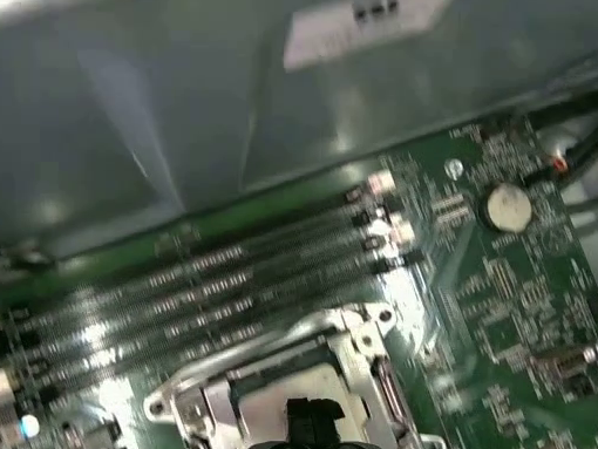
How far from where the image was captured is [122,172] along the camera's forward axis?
11.6cm

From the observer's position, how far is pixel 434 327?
0.190 metres

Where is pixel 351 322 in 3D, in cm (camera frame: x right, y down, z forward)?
(2.0, 3.8, 18.0)

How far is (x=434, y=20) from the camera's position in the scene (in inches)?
3.60

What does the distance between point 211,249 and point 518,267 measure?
12.9 centimetres

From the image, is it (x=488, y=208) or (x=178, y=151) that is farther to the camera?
(x=488, y=208)

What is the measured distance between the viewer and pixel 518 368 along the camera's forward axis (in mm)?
194

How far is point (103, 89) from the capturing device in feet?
0.242

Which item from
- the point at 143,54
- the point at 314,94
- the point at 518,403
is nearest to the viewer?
the point at 143,54

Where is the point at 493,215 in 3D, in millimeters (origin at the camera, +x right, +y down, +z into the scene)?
(80, -4, 195)

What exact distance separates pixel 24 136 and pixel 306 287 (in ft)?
0.394

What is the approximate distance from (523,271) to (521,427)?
0.211ft

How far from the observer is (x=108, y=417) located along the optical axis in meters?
0.163

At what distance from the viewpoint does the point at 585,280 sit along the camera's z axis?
0.674 feet

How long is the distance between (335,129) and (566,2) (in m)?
0.065

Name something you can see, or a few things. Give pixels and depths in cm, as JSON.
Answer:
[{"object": "coin battery", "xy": [507, 204], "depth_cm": 19.7}, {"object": "cpu", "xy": [284, 383], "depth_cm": 16.9}]

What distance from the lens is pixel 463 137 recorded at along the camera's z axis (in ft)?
0.672
